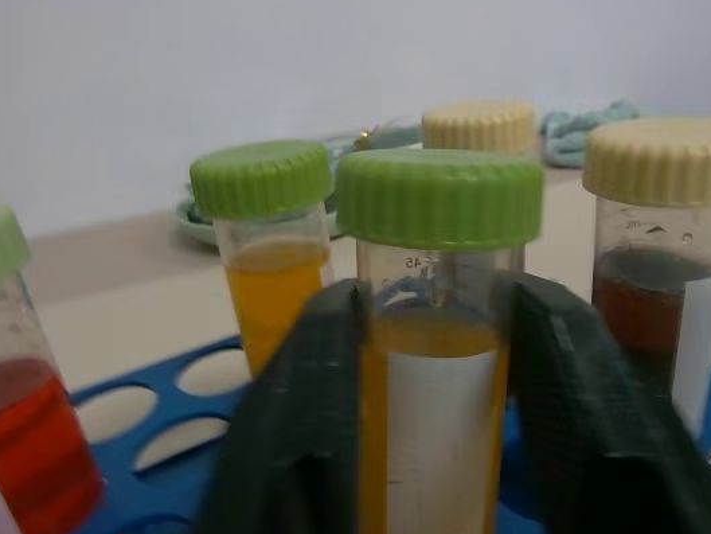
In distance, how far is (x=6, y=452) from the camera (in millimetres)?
121

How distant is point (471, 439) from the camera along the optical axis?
0.300ft

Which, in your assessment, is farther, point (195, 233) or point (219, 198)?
point (195, 233)

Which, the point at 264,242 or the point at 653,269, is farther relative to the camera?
the point at 264,242

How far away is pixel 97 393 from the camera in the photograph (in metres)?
0.177

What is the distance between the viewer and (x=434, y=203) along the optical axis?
0.079m

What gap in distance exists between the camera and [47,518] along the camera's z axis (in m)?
0.127

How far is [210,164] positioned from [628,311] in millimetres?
102

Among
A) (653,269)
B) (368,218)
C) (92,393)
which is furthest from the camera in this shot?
(92,393)

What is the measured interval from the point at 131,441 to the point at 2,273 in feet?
0.206

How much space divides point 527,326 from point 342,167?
0.137 feet

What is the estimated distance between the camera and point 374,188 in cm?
8.3

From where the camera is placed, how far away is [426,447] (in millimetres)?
90

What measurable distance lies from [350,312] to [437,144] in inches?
3.01

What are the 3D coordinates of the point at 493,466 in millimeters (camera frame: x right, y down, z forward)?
(26, 37, 97)

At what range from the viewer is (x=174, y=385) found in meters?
0.172

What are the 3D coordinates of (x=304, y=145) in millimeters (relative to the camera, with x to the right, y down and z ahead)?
(-13, -32, 140)

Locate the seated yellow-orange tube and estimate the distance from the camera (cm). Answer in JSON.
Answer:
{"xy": [434, 366], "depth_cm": 8.7}
